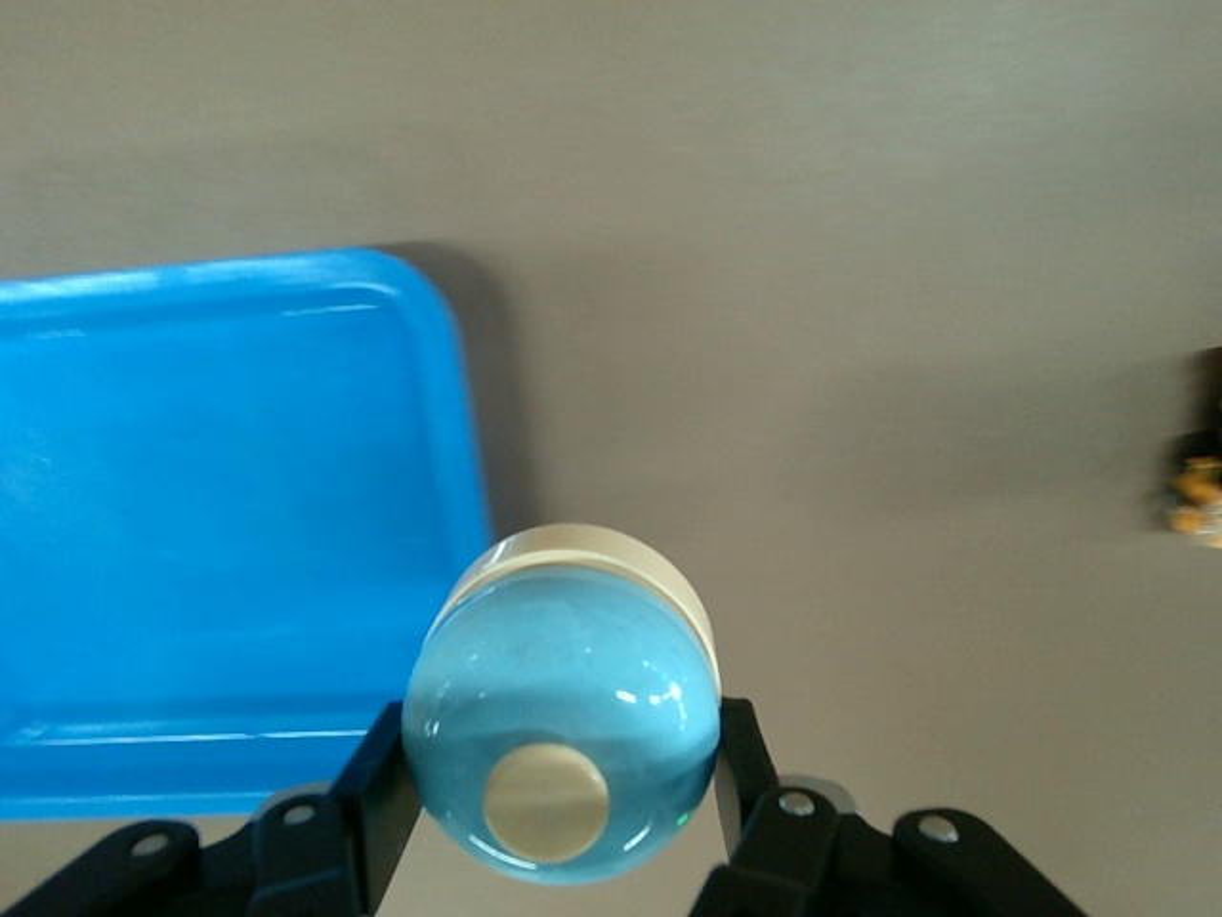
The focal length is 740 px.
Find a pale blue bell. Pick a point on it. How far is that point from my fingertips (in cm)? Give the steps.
Where the fingertips would meet: at (566, 730), depth ~ 16.4 cm
Pale blue bell: at (562, 700), depth ~ 12.0 cm
Forward = object depth - fingertip depth = 12.0 - 16.4 = -4.4 cm
Right of the fingertips ~ 0.2 cm
Down from the fingertips ~ -2.1 cm
Straight-line distance = sqrt(forward**2 + right**2 + down**2) = sqrt((-4.4)**2 + 0.2**2 + (-2.1)**2) = 4.9 cm
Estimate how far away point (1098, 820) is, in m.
0.373
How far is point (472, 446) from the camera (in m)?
0.290
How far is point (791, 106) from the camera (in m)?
0.271
